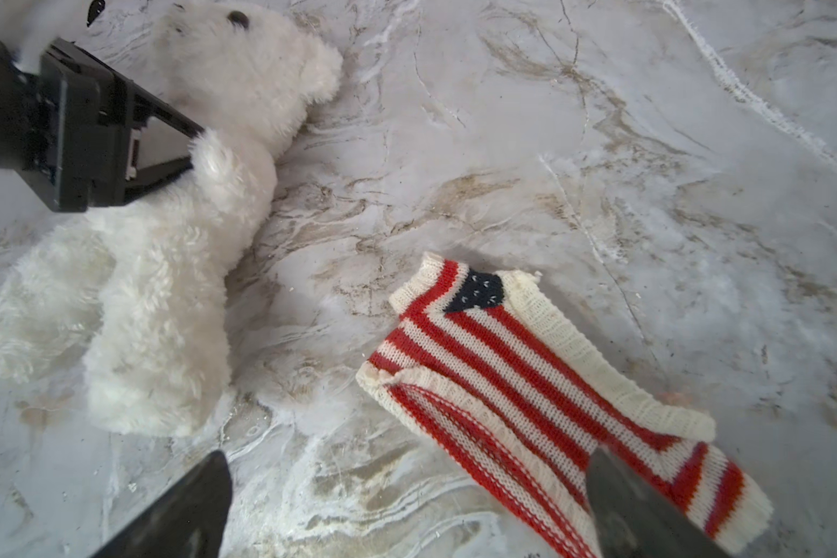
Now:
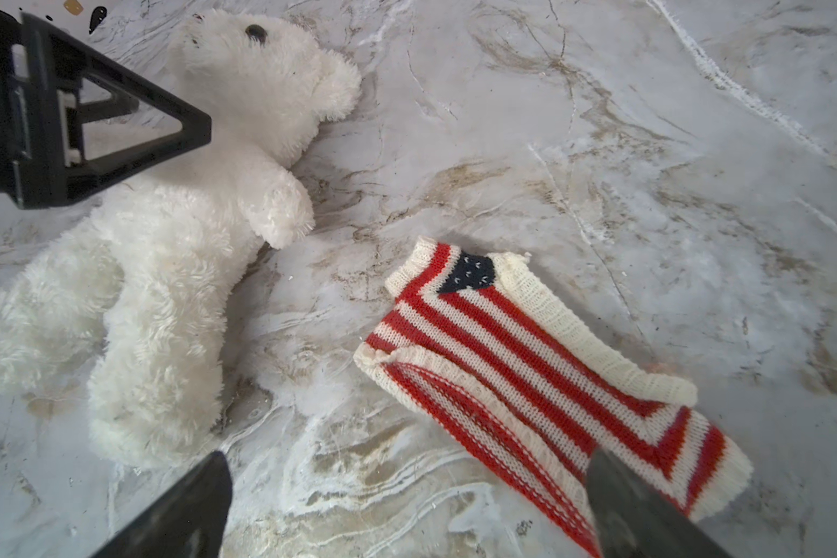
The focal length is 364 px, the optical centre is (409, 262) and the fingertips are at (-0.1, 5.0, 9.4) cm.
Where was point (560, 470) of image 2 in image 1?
[570, 503]
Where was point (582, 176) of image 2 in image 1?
[595, 190]
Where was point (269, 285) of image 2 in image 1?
[269, 297]
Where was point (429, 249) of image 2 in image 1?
[436, 268]
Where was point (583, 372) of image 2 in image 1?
[595, 400]
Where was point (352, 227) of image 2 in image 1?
[355, 237]
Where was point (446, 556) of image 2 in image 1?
out of view
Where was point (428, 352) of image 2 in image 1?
[433, 374]
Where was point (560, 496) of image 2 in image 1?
[569, 532]
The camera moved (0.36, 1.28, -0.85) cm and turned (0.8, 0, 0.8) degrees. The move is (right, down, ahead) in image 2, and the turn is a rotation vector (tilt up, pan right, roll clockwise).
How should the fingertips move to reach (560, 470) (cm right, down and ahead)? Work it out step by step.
Match in image 1: (570, 503)
Lens distortion: small
Without the rotation = (570, 503) rotated by (-0.8, 0, -0.8) degrees = (575, 508)
Disparity in y = 508 - 470 = 38 px
Pixels from centre = 508 - 262 = 246 px
Depth = (focal length × move down - pixels from centre × move ahead) / disparity = (364 × 1.28 - 246 × (-0.85)) / 38 = (465.92 - (-209.1)) / 38 = 675.02 / 38 = 17.8 cm
Right of the camera ≈ 7.4 cm
Down from the camera ≈ 9.5 cm
From the fingertips = (right, down, depth) - fingertips = (7.4, 9.5, 17.8) - (-0.1, 5.0, 9.4) = (7.5, 4.5, 8.4) cm
Between the fingers? no
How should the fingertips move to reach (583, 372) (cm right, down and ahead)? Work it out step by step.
Match in image 1: (595, 400)
Lens distortion: small
Without the rotation = (595, 400) rotated by (-0.8, 0, -0.8) degrees = (598, 403)
Disparity in y = 403 - 372 = 31 px
Pixels from centre = 403 - 262 = 141 px
Depth = (focal length × move down - pixels from centre × move ahead) / disparity = (364 × 1.28 - 141 × (-0.85)) / 31 = (465.92 - (-119.85)) / 31 = 585.77 / 31 = 18.9 cm
Right of the camera ≈ 9.1 cm
Down from the camera ≈ 5.3 cm
From the fingertips = (right, down, depth) - fingertips = (9.1, 5.3, 18.9) - (-0.1, 5.0, 9.4) = (9.2, 0.3, 9.5) cm
Between the fingers? no
